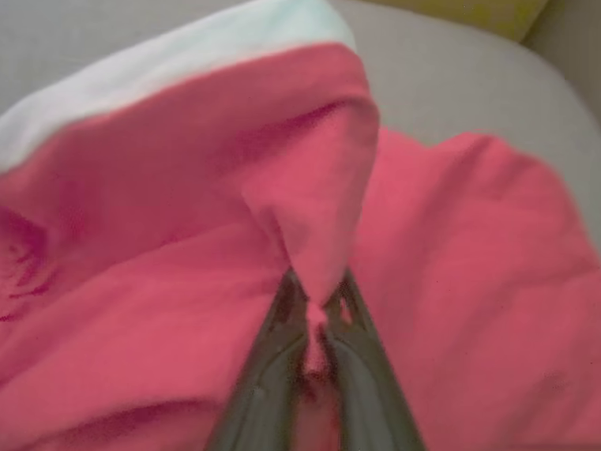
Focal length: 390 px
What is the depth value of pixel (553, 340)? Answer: 18.0 centimeters
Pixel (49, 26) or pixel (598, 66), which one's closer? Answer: Pixel (49, 26)
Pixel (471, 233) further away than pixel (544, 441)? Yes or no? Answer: Yes
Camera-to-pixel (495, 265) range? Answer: 19.5 centimeters
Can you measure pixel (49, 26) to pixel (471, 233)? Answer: 30.4 centimeters
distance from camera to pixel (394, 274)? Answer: 17.6 centimeters
